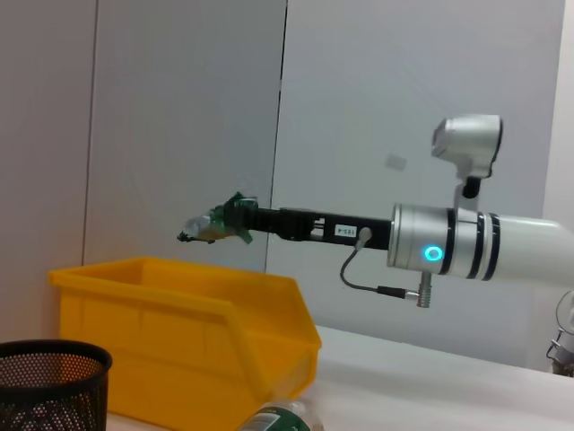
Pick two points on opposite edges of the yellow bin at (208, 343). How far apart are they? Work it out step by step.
Actual size ≈ 23.9 cm
Edges: (60, 329), (316, 364)
Apparent size = sqrt((316 - 60)^2 + (364 - 329)^2) = 258 px
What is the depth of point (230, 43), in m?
0.729
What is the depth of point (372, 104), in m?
0.831
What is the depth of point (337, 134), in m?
0.851
